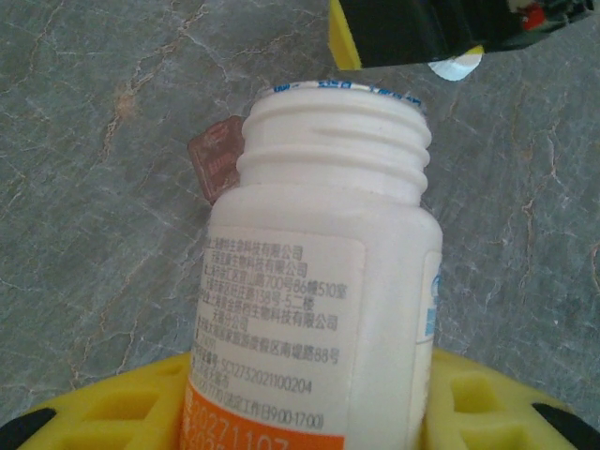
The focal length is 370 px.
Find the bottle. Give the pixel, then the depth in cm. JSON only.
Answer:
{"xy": [319, 282], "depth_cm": 5.3}

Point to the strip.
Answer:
(217, 169)

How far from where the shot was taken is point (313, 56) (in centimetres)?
25.0

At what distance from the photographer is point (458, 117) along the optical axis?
273 mm

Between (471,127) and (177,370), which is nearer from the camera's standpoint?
(177,370)

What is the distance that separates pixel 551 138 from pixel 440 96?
105mm

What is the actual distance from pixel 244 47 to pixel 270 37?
0.81 inches

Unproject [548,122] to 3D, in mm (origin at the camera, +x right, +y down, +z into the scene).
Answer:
(208, -85, 300)

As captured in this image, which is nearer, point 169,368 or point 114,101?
point 169,368

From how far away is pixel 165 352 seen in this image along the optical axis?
179mm

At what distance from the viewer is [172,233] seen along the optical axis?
194 mm

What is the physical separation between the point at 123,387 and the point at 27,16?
9.02 inches

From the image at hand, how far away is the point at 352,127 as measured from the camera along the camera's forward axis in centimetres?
5.7

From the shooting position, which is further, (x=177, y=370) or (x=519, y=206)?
(x=519, y=206)

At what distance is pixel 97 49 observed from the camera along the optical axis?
20.8cm

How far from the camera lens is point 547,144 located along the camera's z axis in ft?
0.959

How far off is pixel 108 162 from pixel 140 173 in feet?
0.056

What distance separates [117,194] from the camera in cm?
19.2

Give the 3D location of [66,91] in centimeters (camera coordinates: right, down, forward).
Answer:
(-12.4, -7.3, 19.7)
